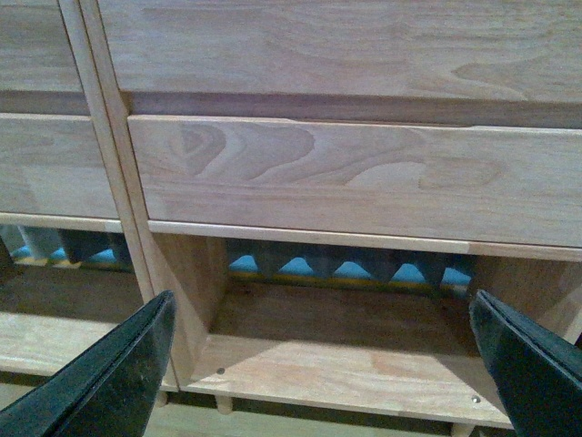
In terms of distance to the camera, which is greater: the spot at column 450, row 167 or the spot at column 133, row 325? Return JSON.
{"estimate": "spot at column 450, row 167"}
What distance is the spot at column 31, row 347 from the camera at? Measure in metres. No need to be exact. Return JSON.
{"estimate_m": 0.77}
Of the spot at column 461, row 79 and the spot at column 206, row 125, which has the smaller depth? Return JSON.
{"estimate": "spot at column 461, row 79"}
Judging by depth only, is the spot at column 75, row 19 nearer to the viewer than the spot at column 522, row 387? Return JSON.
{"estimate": false}
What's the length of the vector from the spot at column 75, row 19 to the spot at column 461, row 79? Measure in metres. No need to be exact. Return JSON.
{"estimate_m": 0.37}
